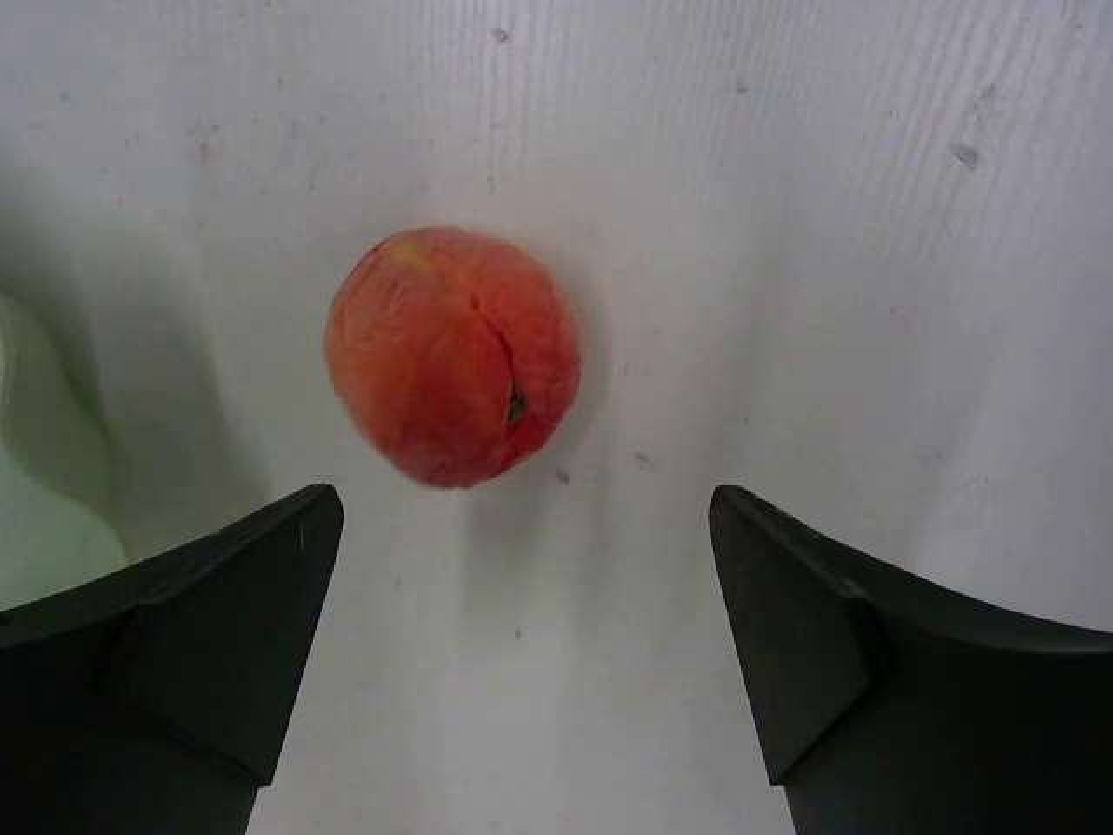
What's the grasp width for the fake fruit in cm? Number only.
5.7
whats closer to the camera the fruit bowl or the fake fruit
fake fruit
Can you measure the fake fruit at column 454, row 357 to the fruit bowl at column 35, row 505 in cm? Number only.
11.8
